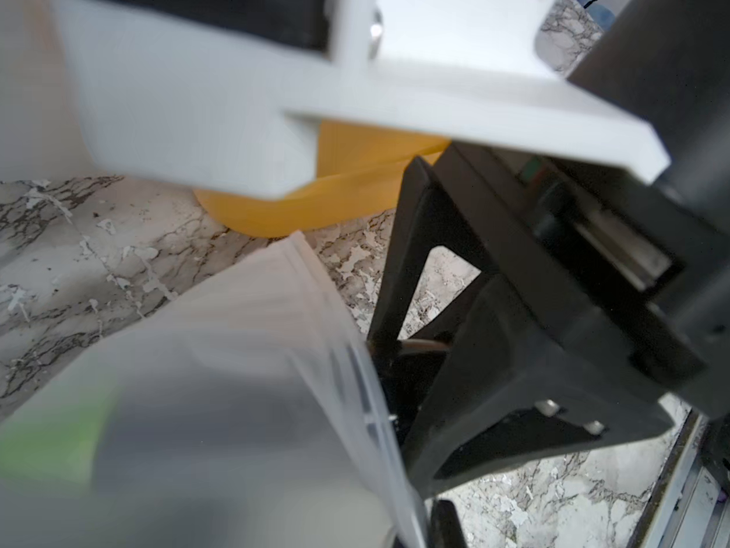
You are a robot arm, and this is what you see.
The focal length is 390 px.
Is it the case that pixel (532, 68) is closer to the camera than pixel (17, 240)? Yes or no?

Yes.

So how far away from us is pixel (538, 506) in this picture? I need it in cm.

~23.8 cm.

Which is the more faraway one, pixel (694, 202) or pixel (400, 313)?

Pixel (400, 313).

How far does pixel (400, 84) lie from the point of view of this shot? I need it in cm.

~4.8 cm.

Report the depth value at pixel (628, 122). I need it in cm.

~5.1 cm.

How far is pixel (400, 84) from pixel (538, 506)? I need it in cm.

~27.3 cm.

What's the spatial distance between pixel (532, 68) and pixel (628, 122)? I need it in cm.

~1.6 cm.

